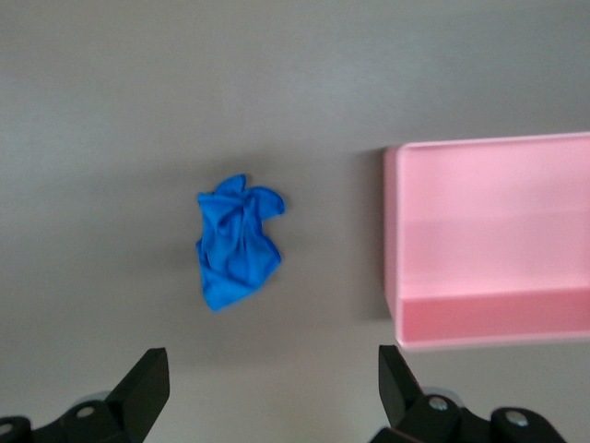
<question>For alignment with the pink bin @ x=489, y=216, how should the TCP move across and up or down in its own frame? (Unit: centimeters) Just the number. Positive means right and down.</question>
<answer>27.3, -3.2</answer>
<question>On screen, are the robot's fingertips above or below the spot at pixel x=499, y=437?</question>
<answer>above</answer>
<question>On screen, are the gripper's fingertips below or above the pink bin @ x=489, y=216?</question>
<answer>below</answer>
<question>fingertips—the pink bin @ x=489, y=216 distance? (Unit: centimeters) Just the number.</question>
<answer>42.0</answer>
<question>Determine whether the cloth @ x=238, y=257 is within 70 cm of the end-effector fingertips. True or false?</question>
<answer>true</answer>
